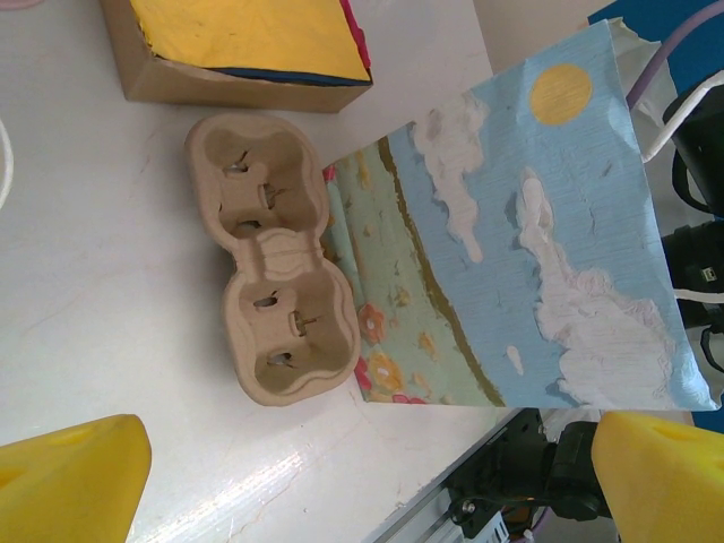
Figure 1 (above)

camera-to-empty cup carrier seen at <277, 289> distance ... 34 cm
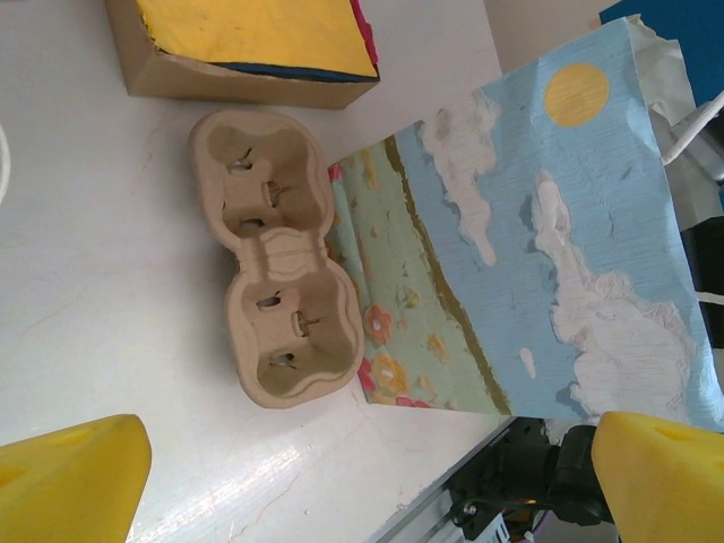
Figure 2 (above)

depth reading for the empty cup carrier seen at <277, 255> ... 31 cm
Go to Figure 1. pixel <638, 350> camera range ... 22 cm
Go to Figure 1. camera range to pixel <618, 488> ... 9 cm
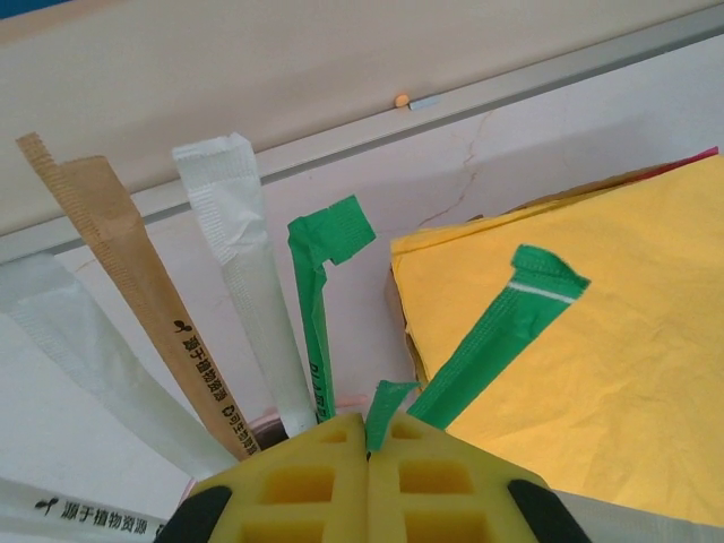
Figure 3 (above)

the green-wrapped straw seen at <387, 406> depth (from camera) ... 8 cm
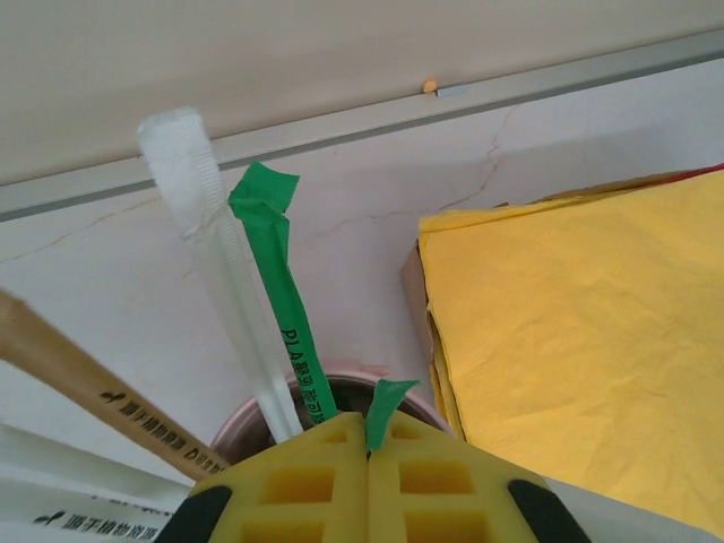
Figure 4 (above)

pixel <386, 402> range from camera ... 8 cm
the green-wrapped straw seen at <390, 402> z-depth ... 8 cm
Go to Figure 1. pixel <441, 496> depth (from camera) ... 46 cm
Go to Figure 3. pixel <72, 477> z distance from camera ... 26 cm
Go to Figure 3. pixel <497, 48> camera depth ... 34 cm
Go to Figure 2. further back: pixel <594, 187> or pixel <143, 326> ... pixel <143, 326>
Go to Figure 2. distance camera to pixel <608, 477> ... 9 cm
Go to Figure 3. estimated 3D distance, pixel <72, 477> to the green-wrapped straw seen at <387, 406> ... 27 cm
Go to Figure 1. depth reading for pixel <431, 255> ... 29 cm
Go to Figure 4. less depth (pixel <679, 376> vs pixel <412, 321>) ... pixel <679, 376>
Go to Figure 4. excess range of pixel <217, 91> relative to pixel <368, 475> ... 24 cm
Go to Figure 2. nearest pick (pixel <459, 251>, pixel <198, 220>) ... pixel <459, 251>
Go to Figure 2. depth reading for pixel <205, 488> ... 30 cm
